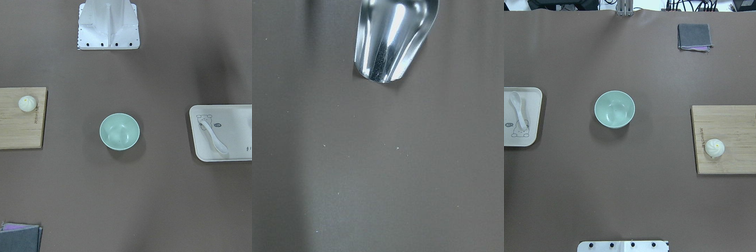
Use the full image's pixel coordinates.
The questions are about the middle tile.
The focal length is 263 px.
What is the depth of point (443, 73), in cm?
37.5
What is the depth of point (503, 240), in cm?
37.9
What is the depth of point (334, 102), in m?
0.36
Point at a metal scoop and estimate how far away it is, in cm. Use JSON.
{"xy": [396, 28], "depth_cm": 34.3}
